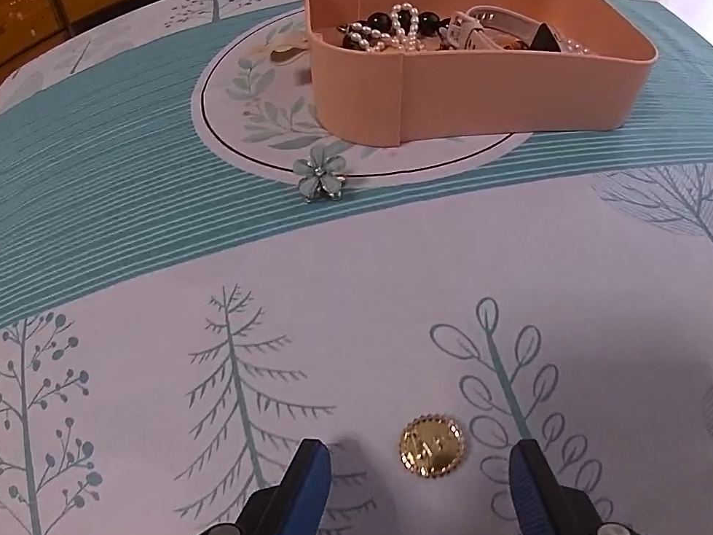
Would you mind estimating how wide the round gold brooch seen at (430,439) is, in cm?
2 centimetres
